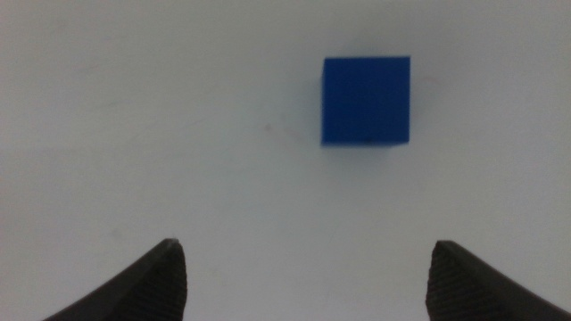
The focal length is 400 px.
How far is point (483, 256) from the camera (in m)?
0.283
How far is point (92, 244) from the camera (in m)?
0.305
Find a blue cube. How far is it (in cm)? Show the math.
Position in the image: (366, 89)
Endpoints: (322, 101), (409, 101)
Apparent size = 409 - 322 = 87 px
Real size ~ 5.1 cm
Distance = focal length * real size / apparent size = 400 * 5.1 / 87 = 23.4 cm
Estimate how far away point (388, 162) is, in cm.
29.0
